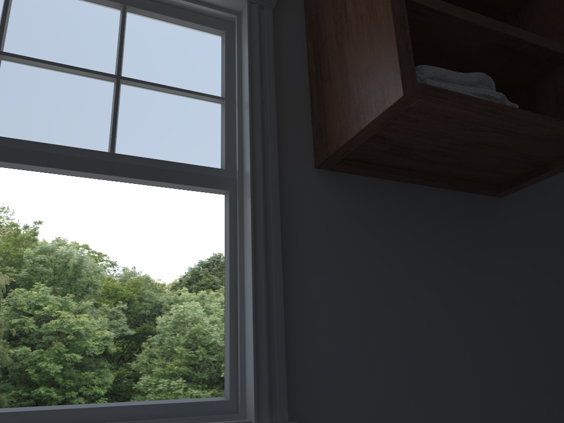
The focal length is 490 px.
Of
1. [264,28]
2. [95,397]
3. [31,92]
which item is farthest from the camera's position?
[95,397]

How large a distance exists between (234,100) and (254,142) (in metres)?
0.18

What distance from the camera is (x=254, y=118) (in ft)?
3.86

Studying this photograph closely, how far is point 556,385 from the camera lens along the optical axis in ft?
4.40

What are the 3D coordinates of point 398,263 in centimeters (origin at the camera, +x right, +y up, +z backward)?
(30, -13, -125)

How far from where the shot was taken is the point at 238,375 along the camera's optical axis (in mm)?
1017

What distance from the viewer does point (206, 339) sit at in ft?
42.7

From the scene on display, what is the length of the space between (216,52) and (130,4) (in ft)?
6.88

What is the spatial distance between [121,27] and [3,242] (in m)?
13.1

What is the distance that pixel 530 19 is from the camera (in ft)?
4.64

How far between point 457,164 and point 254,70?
0.59 meters

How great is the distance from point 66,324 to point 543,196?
12.7m

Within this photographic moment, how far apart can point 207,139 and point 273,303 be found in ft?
6.99

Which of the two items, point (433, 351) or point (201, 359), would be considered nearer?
point (433, 351)

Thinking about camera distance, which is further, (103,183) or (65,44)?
(103,183)

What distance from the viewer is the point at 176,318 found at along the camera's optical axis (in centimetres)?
1311

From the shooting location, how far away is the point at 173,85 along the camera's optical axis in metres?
3.08

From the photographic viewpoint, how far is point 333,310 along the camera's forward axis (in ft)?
3.68

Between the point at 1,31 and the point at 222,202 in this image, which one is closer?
the point at 1,31

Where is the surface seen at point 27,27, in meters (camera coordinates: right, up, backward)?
(-1.48, 1.07, -2.85)

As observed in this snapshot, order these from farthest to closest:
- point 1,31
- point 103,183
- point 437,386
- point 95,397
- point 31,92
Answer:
point 103,183 > point 95,397 > point 31,92 > point 437,386 > point 1,31

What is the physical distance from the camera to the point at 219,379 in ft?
41.3

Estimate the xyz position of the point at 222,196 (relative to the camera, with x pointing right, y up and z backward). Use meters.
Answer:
(-1.80, 0.46, -14.85)
